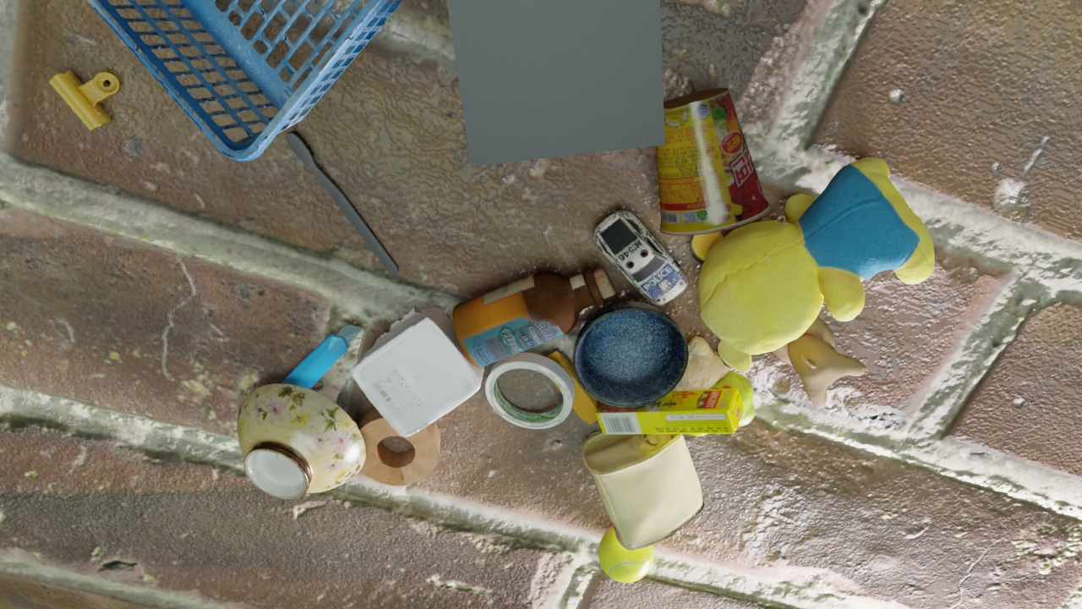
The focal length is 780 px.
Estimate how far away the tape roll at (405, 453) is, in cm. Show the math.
Edges: (362, 436), (440, 436)
True size ≈ 8.7 cm
Apparent size = 440 - 362 = 78 px
Distance from the camera = focal length * true size / apparent size = 780 * 8.7 / 78 = 87.0 cm
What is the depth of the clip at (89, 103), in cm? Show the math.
Edges: (49, 83), (121, 84)
True size ≈ 6.3 cm
Apparent size = sqrt((121 - 49)^2 + (84 - 83)^2) = 72 px
Distance from the camera = focal length * true size / apparent size = 780 * 6.3 / 72 = 68.2 cm
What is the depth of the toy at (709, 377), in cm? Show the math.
Edges: (684, 373), (755, 414)
True size ≈ 8.7 cm
Apparent size = sqrt((755 - 684)^2 + (414 - 373)^2) = 82 px
Distance from the camera = focal length * true size / apparent size = 780 * 8.7 / 82 = 82.8 cm
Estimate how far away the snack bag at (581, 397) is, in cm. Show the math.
Edges: (550, 352), (595, 422)
True size ≈ 9.0 cm
Apparent size = sqrt((595 - 550)^2 + (422 - 352)^2) = 83 px
Distance from the camera = focal length * true size / apparent size = 780 * 9.0 / 83 = 84.6 cm
